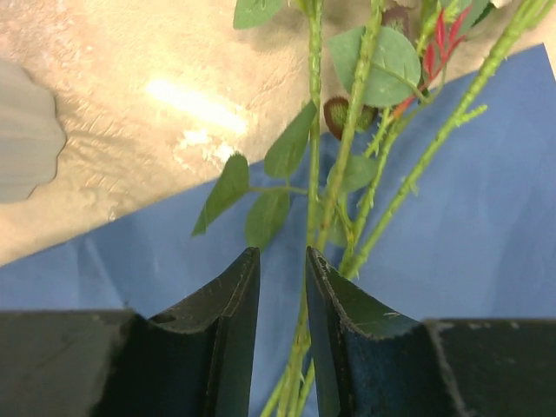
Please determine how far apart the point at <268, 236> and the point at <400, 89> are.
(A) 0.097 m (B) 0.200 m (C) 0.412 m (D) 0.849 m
A
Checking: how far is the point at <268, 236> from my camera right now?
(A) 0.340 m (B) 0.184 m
B
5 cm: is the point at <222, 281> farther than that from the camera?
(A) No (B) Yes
B
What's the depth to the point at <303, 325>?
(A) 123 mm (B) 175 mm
B
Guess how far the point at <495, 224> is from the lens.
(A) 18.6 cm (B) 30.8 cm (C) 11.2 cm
A
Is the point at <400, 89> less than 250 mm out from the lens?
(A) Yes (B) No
A
